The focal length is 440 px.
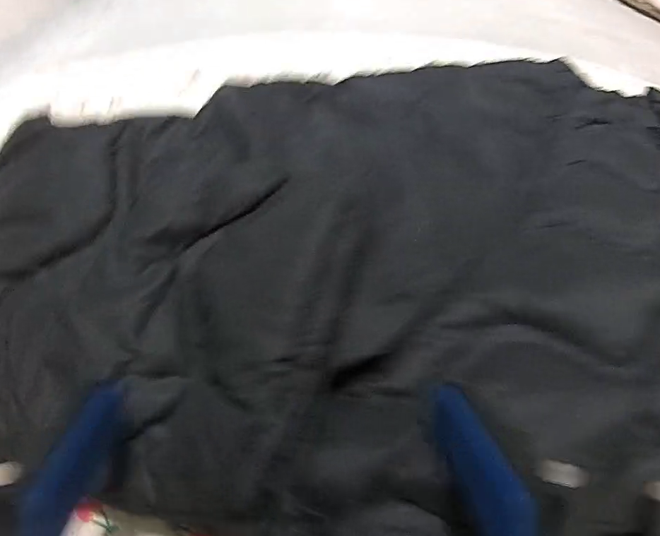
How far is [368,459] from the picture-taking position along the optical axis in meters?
0.099

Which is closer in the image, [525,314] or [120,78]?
[525,314]

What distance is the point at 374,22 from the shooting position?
0.388m

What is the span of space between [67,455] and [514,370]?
0.111 m

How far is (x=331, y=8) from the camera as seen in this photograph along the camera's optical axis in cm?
42.3

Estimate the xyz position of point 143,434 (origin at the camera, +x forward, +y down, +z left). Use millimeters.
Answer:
(106, 46, 50)

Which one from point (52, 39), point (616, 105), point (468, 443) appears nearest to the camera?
point (468, 443)

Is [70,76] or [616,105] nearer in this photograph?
[616,105]

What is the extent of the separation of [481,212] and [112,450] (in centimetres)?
13.4

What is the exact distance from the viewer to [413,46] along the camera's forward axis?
339 mm

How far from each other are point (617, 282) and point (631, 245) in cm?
2.4

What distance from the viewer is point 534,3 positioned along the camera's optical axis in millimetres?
546

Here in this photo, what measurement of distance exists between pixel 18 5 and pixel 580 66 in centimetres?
189.8

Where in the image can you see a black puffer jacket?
[363, 248]

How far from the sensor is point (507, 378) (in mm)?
110

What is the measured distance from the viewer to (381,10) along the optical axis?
42.4 centimetres

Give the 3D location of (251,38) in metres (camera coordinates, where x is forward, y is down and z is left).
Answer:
(0.351, -0.209, 0.065)

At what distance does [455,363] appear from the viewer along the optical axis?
114 millimetres
